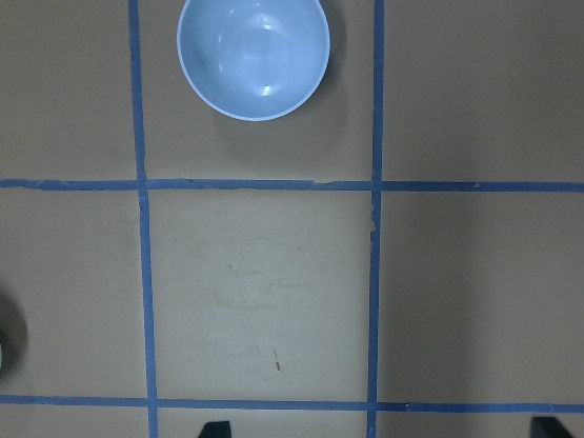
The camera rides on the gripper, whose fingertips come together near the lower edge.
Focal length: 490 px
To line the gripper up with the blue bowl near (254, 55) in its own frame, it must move 8.5 in up.
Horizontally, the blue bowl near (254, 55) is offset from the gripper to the left.
